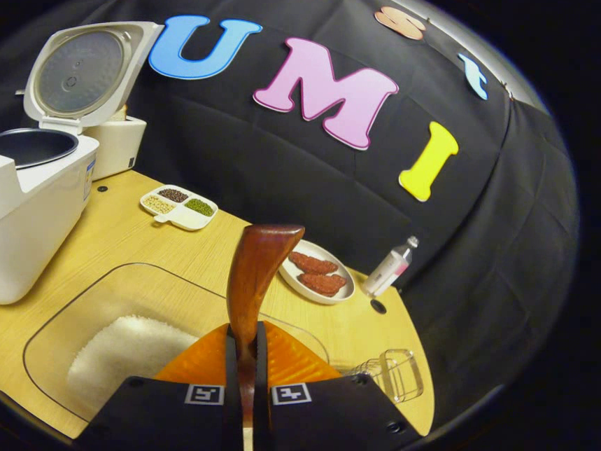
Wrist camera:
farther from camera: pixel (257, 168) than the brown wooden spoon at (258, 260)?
yes
